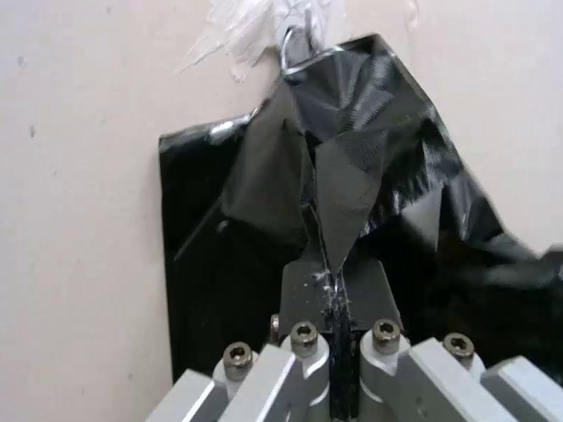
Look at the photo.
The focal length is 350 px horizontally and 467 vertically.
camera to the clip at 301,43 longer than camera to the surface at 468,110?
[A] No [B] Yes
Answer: A
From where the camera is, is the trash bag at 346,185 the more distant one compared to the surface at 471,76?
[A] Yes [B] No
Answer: B
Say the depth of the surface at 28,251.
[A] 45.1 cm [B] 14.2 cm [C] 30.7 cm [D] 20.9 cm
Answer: C
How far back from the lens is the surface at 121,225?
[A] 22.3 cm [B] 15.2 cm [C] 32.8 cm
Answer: C
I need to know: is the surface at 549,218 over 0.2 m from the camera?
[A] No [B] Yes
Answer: B
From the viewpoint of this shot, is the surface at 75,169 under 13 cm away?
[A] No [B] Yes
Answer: A
